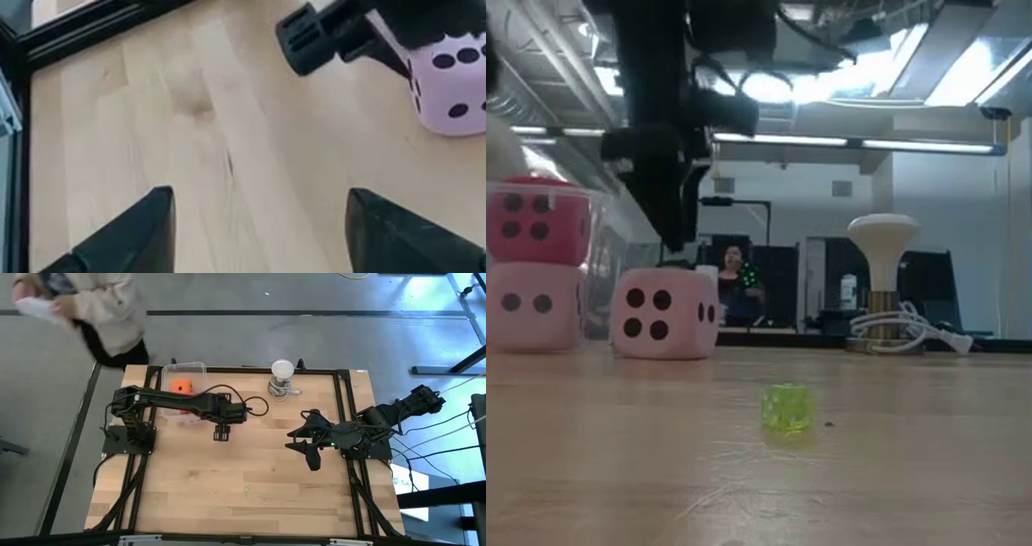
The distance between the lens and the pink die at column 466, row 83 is 40.6 centimeters.
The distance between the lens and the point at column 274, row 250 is 44.6 centimeters.
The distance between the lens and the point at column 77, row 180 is 56.2 centimeters.
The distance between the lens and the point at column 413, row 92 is 46.2 centimeters.
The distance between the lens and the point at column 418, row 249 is 7.7 centimeters.
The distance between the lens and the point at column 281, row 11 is 62.7 centimeters.
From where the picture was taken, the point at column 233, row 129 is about 53.8 centimeters away.
